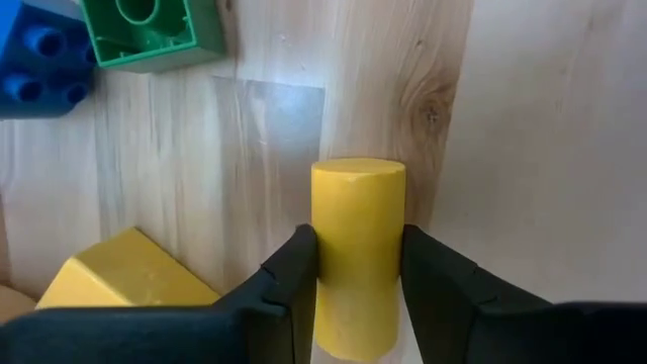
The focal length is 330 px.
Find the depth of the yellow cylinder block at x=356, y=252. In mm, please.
It's 89 mm away.

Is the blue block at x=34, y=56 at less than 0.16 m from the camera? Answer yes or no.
yes

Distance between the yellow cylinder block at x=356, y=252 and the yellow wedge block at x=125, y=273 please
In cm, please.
The distance is about 7.6 cm.

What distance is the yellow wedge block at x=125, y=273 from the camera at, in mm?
Somewhere near 106 mm.

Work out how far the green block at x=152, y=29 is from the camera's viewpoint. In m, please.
The camera is 0.089 m from the green block at x=152, y=29.

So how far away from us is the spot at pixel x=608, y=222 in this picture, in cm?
Close to 10.7 cm.

